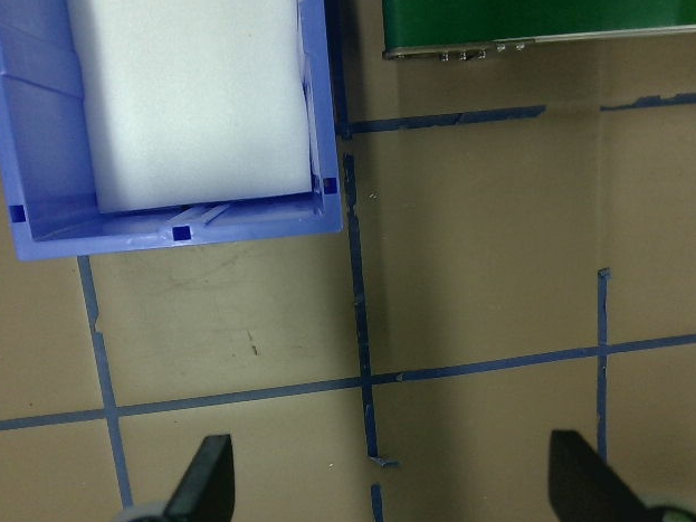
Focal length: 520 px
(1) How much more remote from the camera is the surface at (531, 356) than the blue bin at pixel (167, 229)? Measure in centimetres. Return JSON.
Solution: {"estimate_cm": 18.7}
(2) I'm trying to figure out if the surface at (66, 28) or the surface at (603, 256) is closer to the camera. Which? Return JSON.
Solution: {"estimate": "surface at (66, 28)"}
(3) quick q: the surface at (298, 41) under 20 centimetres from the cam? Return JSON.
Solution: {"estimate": false}
